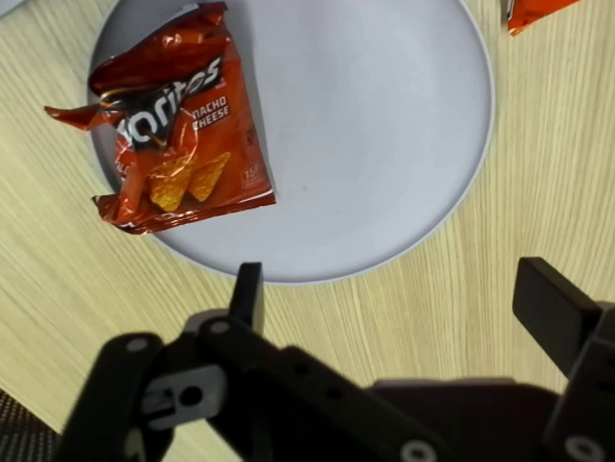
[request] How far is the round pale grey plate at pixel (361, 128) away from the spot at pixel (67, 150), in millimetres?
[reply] roughly 205 millimeters
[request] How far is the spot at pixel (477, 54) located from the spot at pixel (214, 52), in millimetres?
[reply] 155 millimeters or so.
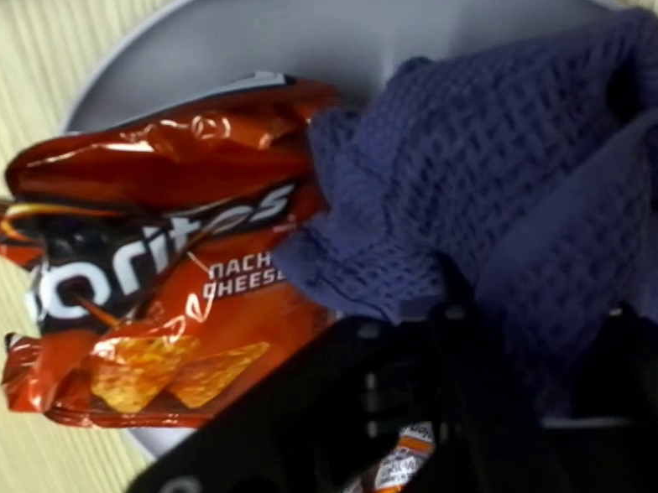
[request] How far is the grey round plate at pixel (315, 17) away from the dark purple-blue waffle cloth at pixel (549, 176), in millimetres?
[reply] roughly 84 millimeters
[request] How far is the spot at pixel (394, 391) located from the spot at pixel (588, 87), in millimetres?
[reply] 73 millimeters or so.
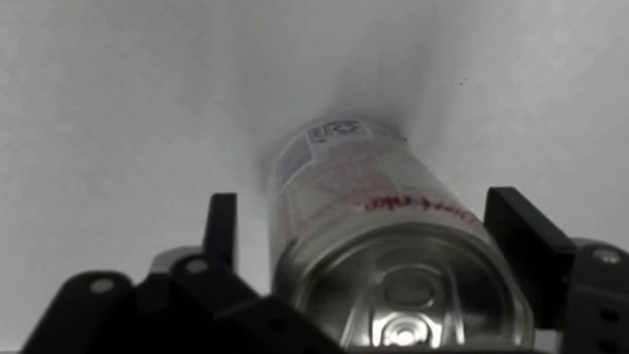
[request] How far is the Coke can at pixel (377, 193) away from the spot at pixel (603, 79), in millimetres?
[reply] roughly 132 millimeters
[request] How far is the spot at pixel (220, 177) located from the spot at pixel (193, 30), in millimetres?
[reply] 57 millimeters or so.
